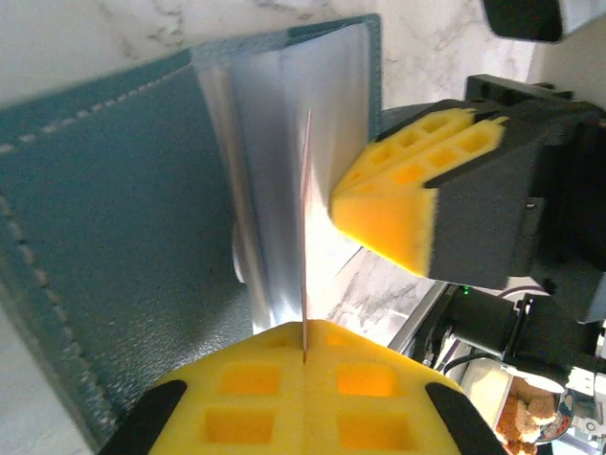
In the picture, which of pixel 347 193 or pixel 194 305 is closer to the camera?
pixel 194 305

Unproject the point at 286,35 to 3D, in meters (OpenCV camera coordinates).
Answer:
(-0.005, -0.058, 0.113)

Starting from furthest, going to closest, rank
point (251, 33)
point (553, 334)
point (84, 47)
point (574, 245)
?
point (553, 334) > point (574, 245) > point (251, 33) > point (84, 47)

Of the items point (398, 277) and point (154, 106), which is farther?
point (398, 277)

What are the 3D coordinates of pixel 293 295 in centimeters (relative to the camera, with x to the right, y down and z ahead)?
(-0.4, 2.6, 14.6)

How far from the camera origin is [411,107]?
176 millimetres

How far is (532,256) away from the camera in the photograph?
0.464 feet

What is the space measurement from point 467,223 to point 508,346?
33.0cm

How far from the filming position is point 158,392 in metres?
0.06

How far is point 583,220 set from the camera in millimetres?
125

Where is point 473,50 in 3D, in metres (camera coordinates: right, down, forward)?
(0.123, -0.128, 0.268)

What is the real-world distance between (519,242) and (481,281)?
19mm

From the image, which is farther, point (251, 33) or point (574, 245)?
point (574, 245)

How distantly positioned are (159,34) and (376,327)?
0.22 metres

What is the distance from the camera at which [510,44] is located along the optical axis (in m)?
0.36

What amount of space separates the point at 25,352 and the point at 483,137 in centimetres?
13.8

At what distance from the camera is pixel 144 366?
10.2cm

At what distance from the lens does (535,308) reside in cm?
38.1

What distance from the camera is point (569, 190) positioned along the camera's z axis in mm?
126

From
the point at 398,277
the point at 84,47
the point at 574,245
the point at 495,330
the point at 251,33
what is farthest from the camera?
the point at 495,330

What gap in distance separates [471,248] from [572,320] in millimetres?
316

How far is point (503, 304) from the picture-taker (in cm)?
40.1

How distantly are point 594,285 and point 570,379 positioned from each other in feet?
0.99
